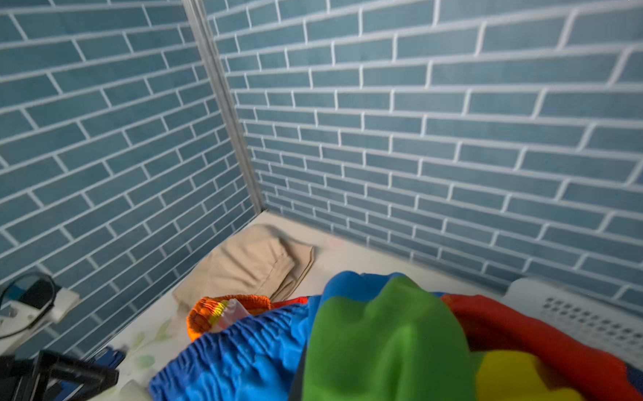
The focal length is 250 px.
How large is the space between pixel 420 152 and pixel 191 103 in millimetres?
609

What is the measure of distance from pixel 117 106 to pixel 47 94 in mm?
106

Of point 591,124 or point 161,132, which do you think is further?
point 161,132

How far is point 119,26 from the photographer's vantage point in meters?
0.526

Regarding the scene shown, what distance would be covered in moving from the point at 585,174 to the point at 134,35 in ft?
2.911

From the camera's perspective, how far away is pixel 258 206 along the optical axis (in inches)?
36.94

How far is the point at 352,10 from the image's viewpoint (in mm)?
429

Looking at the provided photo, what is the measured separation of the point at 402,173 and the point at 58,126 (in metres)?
0.712

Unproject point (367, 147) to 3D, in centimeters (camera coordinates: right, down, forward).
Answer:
(10.7, -11.4, 57.1)

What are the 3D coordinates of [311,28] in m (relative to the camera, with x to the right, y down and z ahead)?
(-0.020, -0.315, 0.486)

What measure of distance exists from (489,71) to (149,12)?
2.329ft

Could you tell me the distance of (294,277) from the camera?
0.639m

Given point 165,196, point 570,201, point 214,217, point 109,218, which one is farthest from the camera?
point 214,217

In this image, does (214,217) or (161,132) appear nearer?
(161,132)

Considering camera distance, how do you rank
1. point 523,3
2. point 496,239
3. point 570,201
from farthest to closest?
point 496,239
point 570,201
point 523,3

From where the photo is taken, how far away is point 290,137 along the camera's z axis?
69.0 centimetres

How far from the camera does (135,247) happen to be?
0.634 m

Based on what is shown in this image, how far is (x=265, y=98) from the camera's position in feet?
2.188

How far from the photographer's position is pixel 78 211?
52.5 centimetres

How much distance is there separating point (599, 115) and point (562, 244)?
21.2 cm

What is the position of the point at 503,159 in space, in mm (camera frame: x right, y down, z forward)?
(308, -65, 424)

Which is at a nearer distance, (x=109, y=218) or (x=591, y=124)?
(x=591, y=124)

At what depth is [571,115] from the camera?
34.9cm
